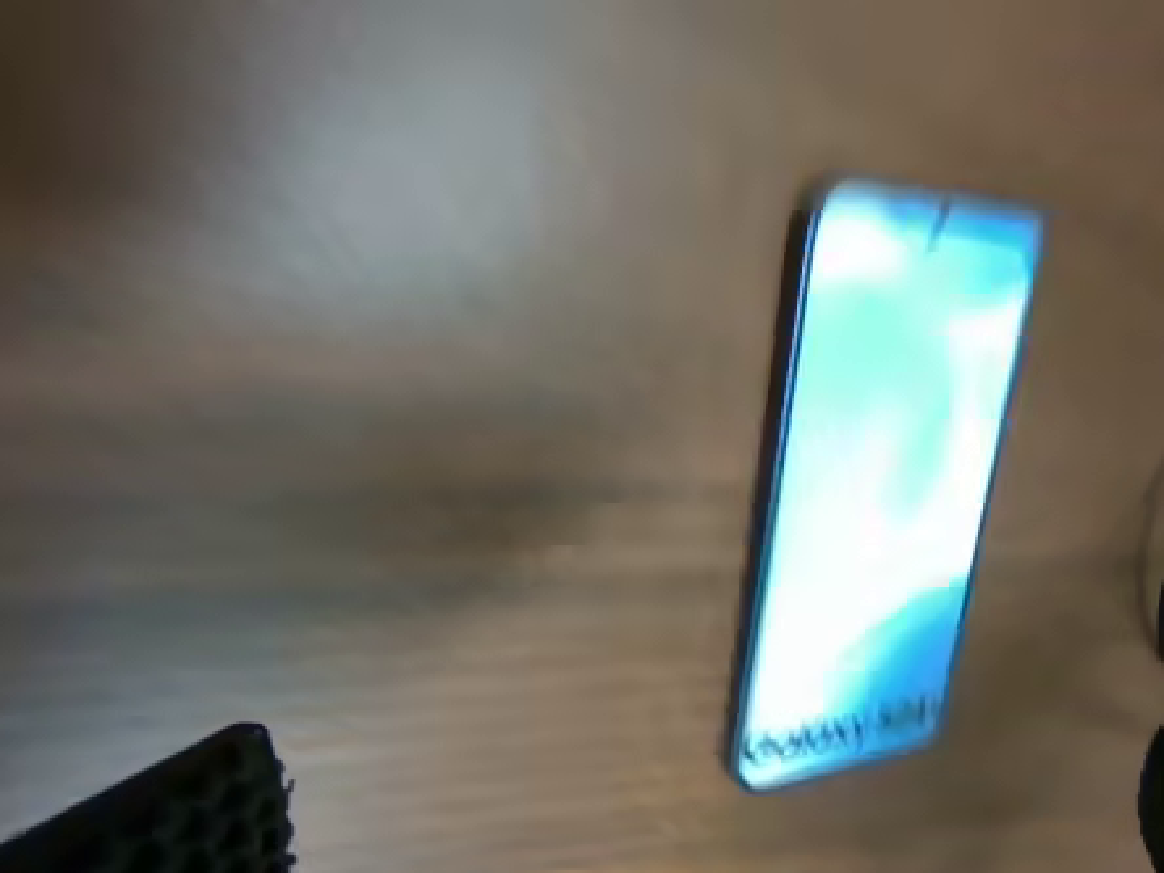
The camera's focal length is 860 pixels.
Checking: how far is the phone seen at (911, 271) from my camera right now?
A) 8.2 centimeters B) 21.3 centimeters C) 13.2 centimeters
B) 21.3 centimeters
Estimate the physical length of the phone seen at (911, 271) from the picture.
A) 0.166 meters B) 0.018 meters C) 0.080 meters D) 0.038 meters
A) 0.166 meters
